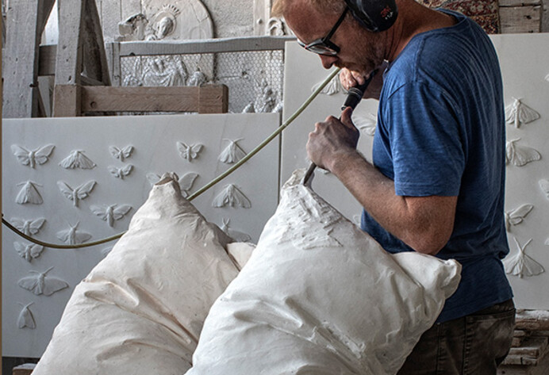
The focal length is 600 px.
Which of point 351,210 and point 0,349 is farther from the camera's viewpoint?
point 351,210

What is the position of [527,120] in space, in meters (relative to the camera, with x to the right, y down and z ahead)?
(1.01, -0.27, 2.40)

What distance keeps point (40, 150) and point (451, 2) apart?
2.35m

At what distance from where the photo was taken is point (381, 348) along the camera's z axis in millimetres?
997

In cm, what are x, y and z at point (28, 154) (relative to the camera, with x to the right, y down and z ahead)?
(-120, -16, 293)

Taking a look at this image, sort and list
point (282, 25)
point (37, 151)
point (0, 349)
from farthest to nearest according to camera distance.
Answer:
point (282, 25), point (37, 151), point (0, 349)

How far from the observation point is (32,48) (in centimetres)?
352

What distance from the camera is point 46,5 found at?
3611mm

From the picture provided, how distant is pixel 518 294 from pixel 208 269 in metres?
1.58

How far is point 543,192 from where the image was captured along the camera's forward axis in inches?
94.2

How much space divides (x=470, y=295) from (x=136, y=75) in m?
4.86

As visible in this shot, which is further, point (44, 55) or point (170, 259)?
point (44, 55)

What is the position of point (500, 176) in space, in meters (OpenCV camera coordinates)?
(0.45, -0.02, 1.21)

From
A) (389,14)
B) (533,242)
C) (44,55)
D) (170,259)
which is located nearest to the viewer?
(389,14)

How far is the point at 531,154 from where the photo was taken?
2.41 m

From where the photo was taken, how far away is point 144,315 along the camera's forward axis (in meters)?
1.30

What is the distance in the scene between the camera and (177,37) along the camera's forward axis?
6656mm

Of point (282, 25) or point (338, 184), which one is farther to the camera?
point (282, 25)

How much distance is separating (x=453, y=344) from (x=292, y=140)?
4.99 ft

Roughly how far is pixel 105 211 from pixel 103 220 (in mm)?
46

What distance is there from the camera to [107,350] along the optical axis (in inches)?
48.1

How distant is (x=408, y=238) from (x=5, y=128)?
98.9 inches

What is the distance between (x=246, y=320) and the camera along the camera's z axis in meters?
1.00
